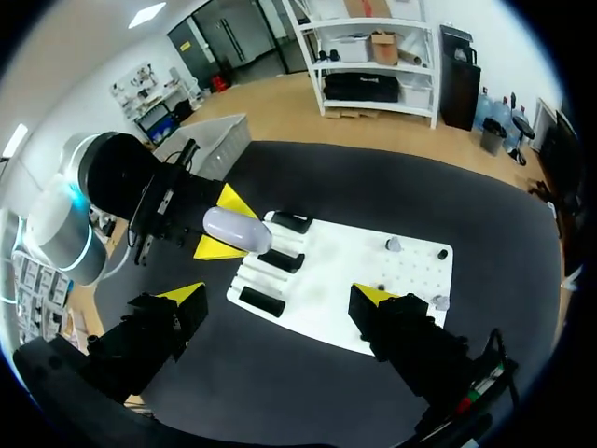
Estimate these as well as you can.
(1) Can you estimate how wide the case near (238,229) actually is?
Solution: Best guess: 2.3 centimetres.
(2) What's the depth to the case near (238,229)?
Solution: I'd say 12.8 centimetres.
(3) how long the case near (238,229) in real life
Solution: Around 5.1 centimetres long.
